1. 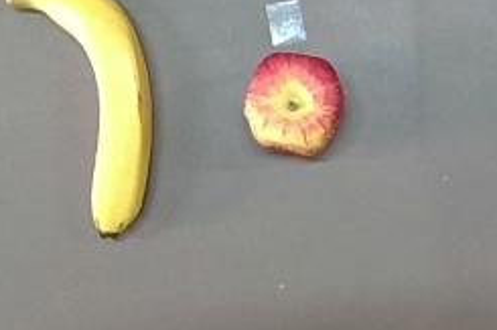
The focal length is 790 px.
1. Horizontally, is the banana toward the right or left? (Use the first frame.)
left
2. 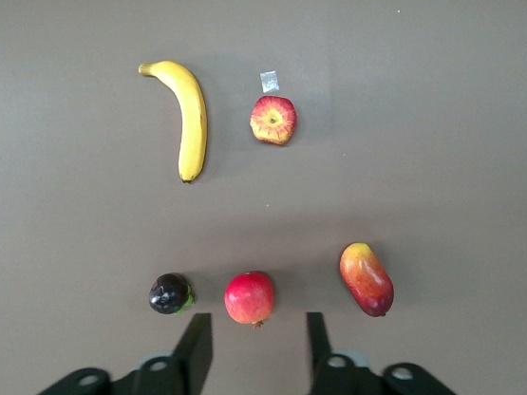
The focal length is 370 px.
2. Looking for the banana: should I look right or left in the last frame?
left
